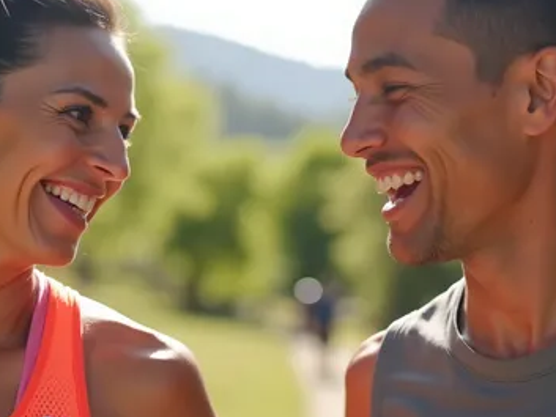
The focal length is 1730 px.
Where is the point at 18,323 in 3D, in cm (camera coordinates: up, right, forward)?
(-22, -49, 325)

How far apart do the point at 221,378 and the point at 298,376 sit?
408 centimetres

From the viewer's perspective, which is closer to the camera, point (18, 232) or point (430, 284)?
point (18, 232)

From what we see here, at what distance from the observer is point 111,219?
145 ft

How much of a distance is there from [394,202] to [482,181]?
15 centimetres

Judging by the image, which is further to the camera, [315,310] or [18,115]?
[315,310]

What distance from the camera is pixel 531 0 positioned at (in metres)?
2.94

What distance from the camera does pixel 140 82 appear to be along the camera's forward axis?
43011mm

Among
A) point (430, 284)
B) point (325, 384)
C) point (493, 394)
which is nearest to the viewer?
point (493, 394)

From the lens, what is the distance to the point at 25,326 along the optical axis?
3240mm

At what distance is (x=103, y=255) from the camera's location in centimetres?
4732

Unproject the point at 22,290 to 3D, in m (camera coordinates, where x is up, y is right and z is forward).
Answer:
(-0.15, -0.48, 3.26)

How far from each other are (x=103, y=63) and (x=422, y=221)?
2.26 feet

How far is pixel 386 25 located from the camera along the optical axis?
2958 millimetres

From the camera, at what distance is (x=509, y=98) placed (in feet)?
9.54

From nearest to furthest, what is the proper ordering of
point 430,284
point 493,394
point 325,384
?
point 493,394, point 325,384, point 430,284

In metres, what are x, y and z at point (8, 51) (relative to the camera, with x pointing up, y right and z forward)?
(0.29, -0.49, 3.17)

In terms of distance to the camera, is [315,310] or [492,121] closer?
[492,121]

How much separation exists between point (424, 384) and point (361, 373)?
218 mm

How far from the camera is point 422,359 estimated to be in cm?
301

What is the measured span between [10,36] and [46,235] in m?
0.38

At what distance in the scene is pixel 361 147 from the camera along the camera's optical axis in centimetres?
288

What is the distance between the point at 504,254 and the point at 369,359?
36cm
